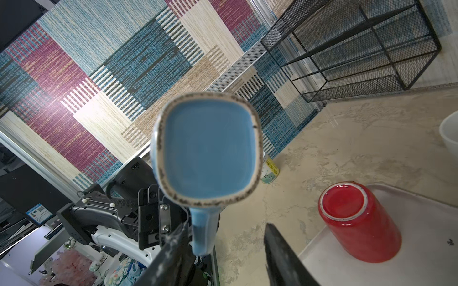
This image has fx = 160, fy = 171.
The white tray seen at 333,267: how do the jaws need to move on all three axes to get there? -> 7.4 inches to the right, 8.8 inches down, 3.9 inches forward
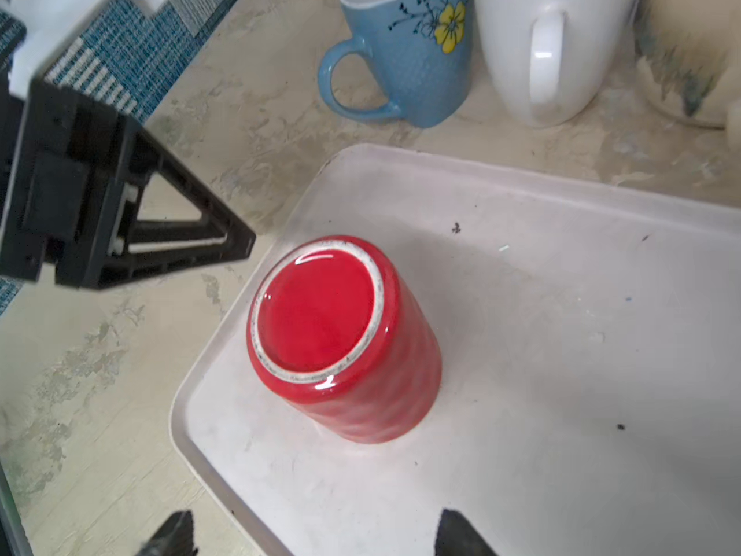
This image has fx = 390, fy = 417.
The blue mug seen at 408,13: how do the jaws need to move on all three axes to get there? -> 2.1 inches to the right, 5.4 inches up, 8.9 inches forward
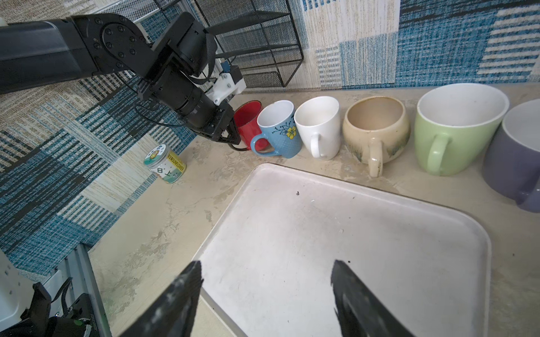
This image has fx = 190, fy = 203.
The green mug seen at 462,110: how do the jaws need to move on all three axes to get there? -> 10.8 inches to the right, 1.4 inches up, 8.3 inches forward
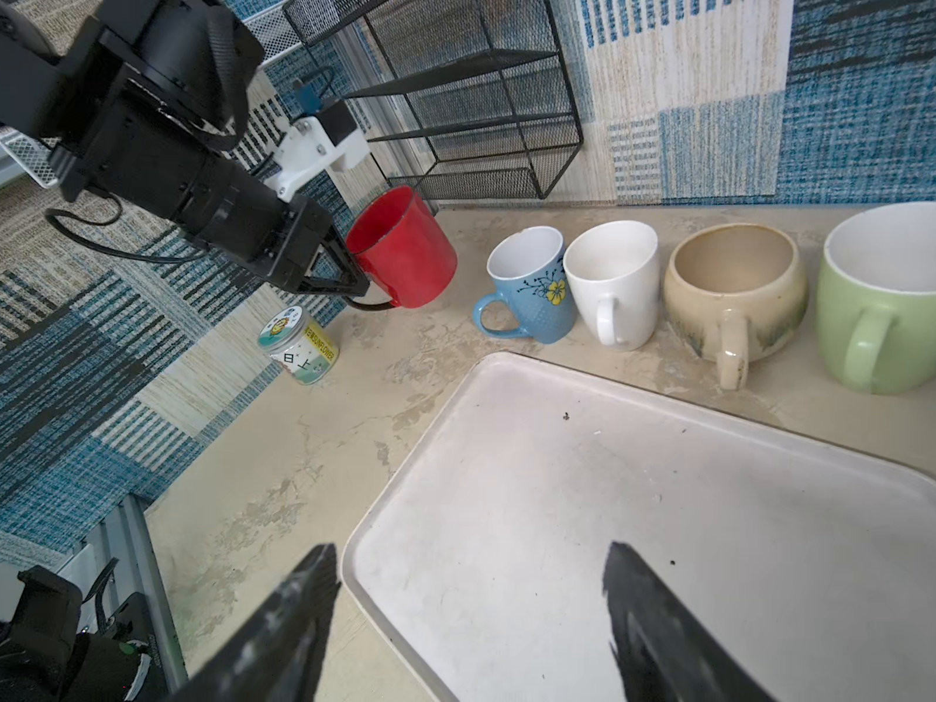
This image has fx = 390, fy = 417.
The green mug seen at 920,264: how do the jaws need to move on all three axes to get there? -> 12.0 inches to the right, 0.6 inches up, 8.0 inches forward
